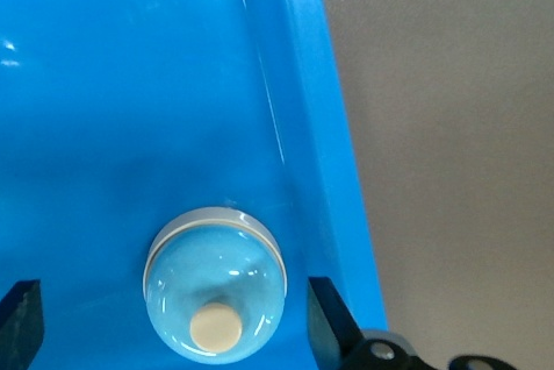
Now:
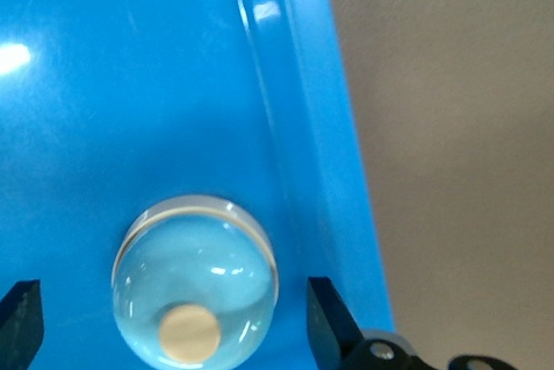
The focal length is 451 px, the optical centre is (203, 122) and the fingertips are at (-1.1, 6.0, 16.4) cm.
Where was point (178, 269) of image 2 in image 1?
[203, 273]
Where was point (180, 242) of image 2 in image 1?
[204, 250]
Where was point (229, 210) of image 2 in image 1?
[242, 219]
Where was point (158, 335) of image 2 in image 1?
[188, 329]
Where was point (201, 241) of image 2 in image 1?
[221, 248]
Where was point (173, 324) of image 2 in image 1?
[201, 319]
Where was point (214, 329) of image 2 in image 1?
[235, 323]
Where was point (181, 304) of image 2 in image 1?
[207, 302]
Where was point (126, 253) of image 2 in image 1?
[156, 258]
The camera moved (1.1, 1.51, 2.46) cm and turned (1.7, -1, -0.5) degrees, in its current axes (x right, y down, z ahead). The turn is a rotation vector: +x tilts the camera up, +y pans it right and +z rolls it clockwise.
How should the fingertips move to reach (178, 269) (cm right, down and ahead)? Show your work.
Same point in image 1: (203, 273)
Lens distortion: small
Without the rotation = (203, 273) rotated by (-1.7, 1, 0.5) degrees = (210, 288)
Disparity in x = 210 - 178 = 32 px
Pixels from centre = 210 - 203 = 7 px
Depth = (focal length * move right - pixels from centre * move ahead) / disparity = (451 * 1.1 - 7 * 2.46) / 32 = (496.1 - 17.22) / 32 = 478.88 / 32 = 15.0 cm
Right of the camera = (x - centre x) * depth / focal length = (178 - 203) * 15.0 / 451 = -0.8 cm
Down from the camera = (y - centre y) * depth / focal length = (269 - 122) * 15.0 / 451 = 4.9 cm
From the fingertips = (right, down, depth) - fingertips = (-0.8, 4.9, 15.0) - (-1.1, 6.0, 16.4) = (0.3, -1.1, -1.4) cm
Between the fingers? maybe
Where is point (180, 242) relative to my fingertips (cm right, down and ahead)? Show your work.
Same point in image 1: (204, 250)
Lens distortion: small
Without the rotation = (204, 250) rotated by (-1.7, 1, 0.5) degrees = (211, 265)
Disparity in x = 211 - 180 = 31 px
Pixels from centre = 211 - 203 = 8 px
Depth = (focal length * move right - pixels from centre * move ahead) / disparity = (451 * 1.1 - 8 * 2.46) / 31 = (496.1 - 19.68) / 31 = 476.42 / 31 = 15.4 cm
Right of the camera = (x - centre x) * depth / focal length = (180 - 203) * 15.4 / 451 = -0.8 cm
Down from the camera = (y - centre y) * depth / focal length = (242 - 122) * 15.4 / 451 = 4.1 cm
From the fingertips = (right, down, depth) - fingertips = (-0.8, 4.1, 15.4) - (-1.1, 6.0, 16.4) = (0.3, -1.9, -1.0) cm
Between the fingers? no
